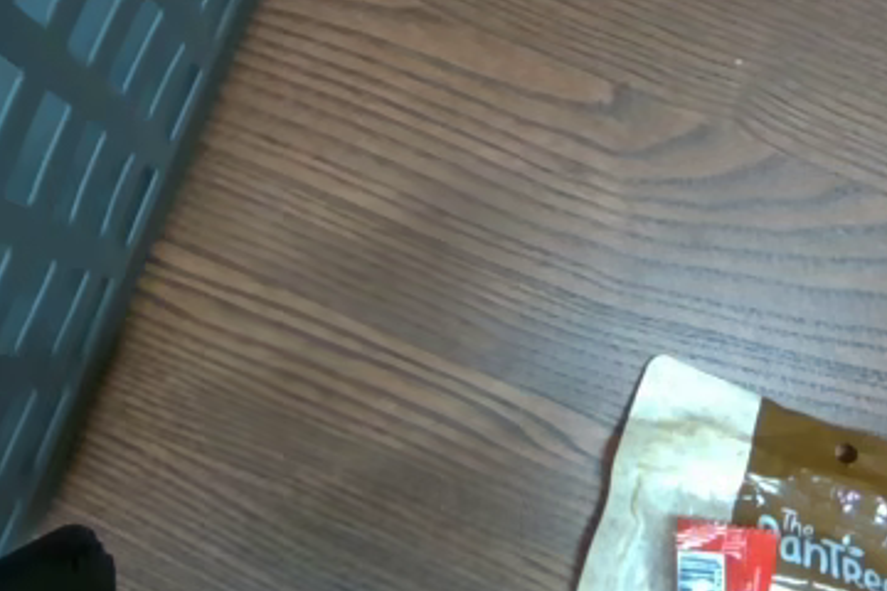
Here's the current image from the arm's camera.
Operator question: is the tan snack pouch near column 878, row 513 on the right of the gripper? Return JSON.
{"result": true}
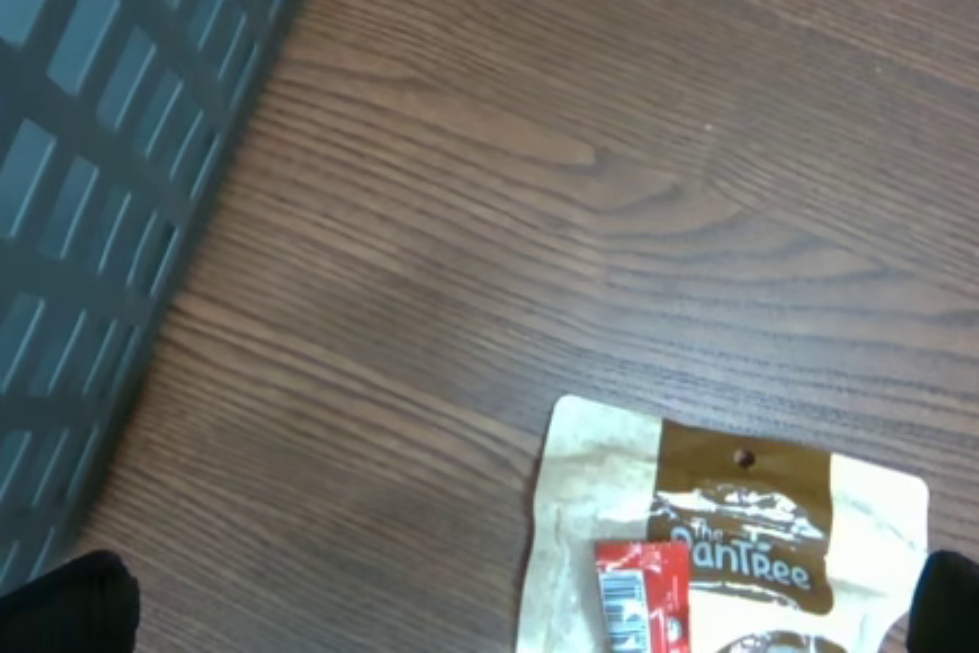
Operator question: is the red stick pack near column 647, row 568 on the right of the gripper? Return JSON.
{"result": true}
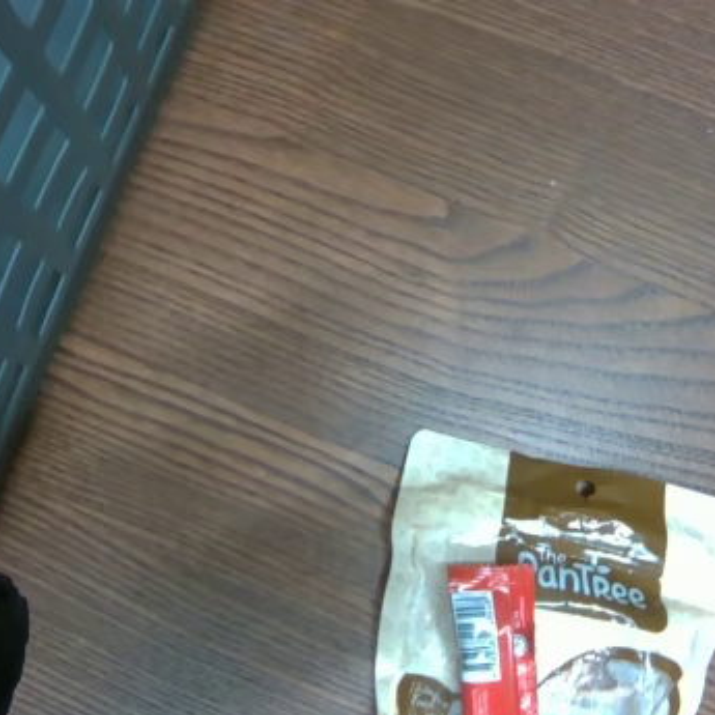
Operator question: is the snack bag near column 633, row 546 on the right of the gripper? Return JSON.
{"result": true}
